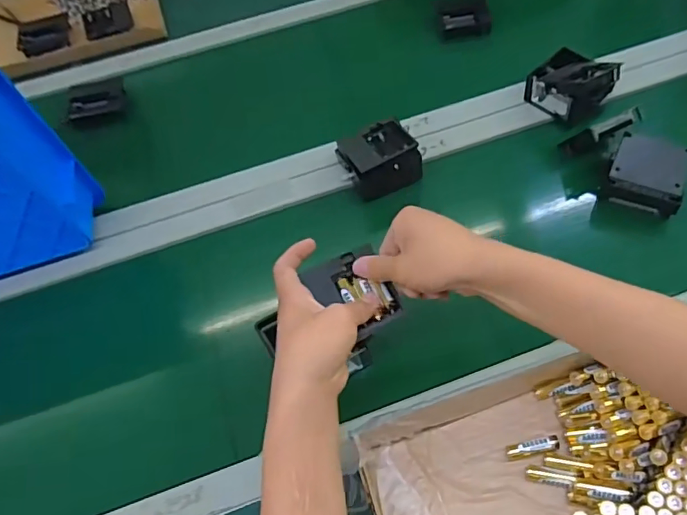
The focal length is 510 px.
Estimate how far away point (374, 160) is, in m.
0.616
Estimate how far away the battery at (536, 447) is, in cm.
47.8
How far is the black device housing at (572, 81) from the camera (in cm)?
68.2
